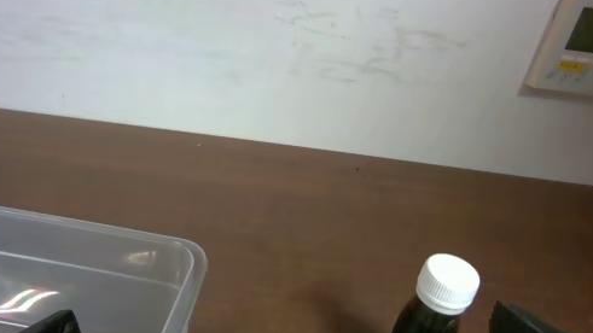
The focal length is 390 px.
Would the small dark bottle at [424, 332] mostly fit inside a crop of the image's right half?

Yes.

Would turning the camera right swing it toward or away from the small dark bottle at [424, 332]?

Toward.

